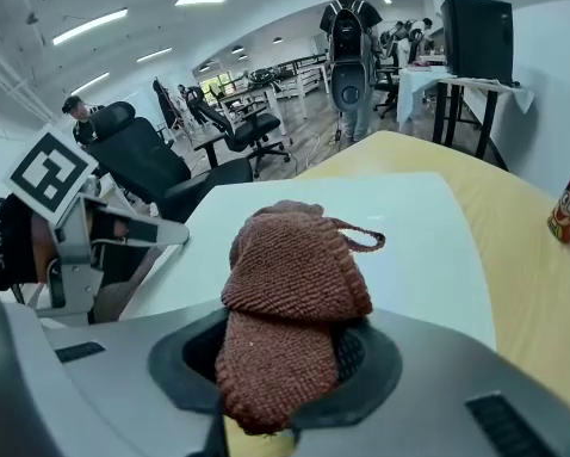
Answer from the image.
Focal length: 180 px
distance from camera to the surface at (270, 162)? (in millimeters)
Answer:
1932
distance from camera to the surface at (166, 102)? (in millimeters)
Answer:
2647
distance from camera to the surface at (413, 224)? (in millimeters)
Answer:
132
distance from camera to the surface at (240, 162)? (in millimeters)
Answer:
1131
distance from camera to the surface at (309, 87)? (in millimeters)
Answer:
4162
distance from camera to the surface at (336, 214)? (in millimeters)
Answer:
152
